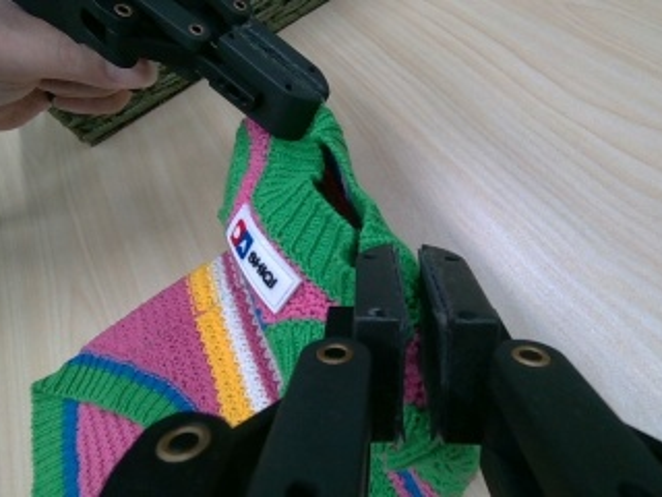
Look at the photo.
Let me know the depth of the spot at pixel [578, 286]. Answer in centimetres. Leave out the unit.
18.4

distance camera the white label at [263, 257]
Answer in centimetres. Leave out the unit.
15.3

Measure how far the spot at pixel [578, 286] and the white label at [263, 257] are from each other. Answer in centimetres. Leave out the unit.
13.2

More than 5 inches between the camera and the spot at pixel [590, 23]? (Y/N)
Y

